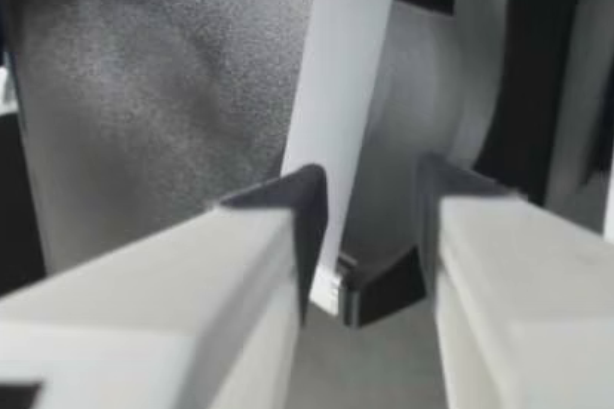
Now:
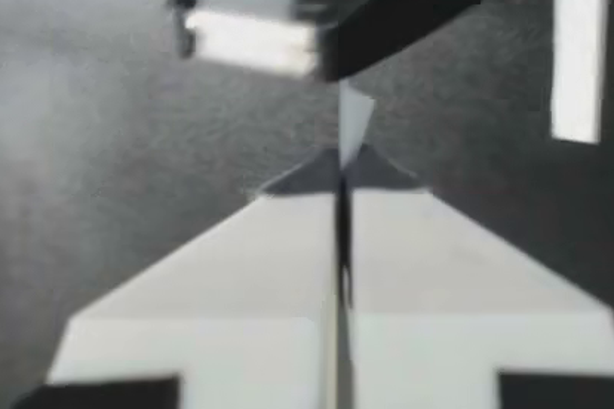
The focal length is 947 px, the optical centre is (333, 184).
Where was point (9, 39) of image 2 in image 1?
[148, 95]
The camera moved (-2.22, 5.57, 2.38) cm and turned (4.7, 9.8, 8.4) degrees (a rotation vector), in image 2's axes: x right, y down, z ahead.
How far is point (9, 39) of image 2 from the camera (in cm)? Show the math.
Same point in image 1: (148, 95)
Lens distortion: small
Corrected for the turn = (148, 95) rotated by (-4.7, -9.8, -8.4) degrees = (-32, 212)
Disparity in y = 212 - 39 = 173 px
Pixels from centre = 212 - 184 = 28 px
Depth = (focal length * move down - pixels from centre * move ahead) / disparity = (947 * 5.57 - 28 * 2.38) / 173 = (5274.79 - 66.64) / 173 = 5208.15 / 173 = 30.1 cm
